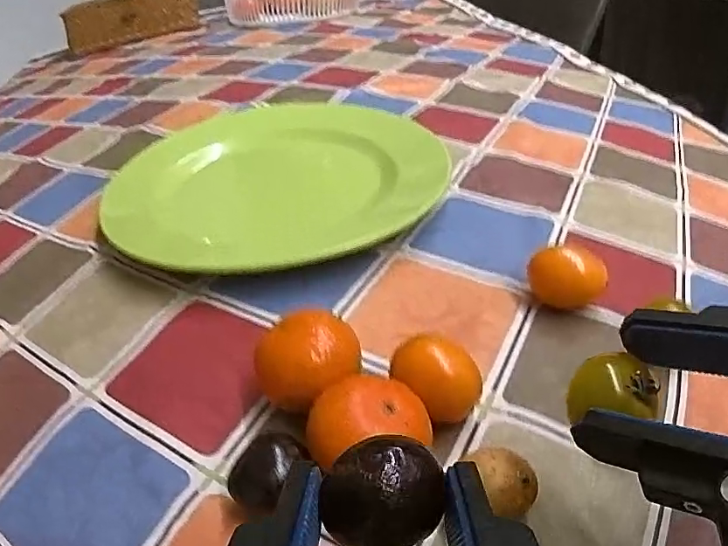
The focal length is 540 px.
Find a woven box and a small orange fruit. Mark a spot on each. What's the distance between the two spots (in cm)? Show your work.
Woven box: at (130, 17), depth ≈ 75.5 cm
Small orange fruit: at (566, 273), depth ≈ 22.9 cm
Gap across the image ≈ 76.0 cm
Depth gap = 75.5 - 22.9 = 52.6 cm
Distance = √(gap across the image² + depth gap²) = √(76.0² + 52.6²) = 92.4 cm
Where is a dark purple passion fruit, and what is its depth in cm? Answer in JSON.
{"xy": [383, 494], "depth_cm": 11.0}
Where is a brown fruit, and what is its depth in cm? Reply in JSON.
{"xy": [506, 480], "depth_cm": 15.6}
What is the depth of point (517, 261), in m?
0.27
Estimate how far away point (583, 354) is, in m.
0.22
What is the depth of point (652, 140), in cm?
41.0
